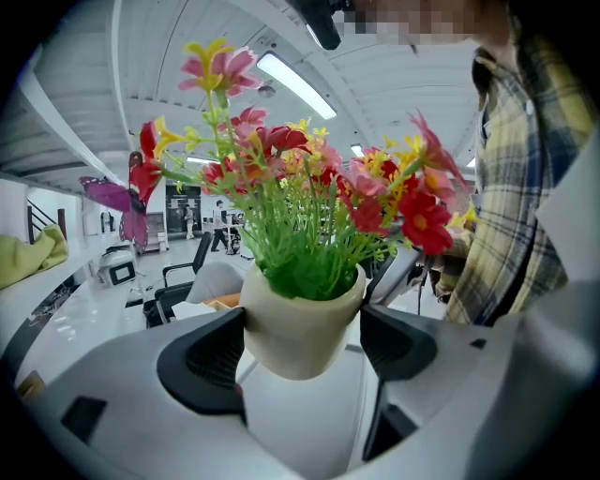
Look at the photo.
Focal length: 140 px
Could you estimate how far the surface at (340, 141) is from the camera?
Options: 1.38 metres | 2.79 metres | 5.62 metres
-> 2.79 metres
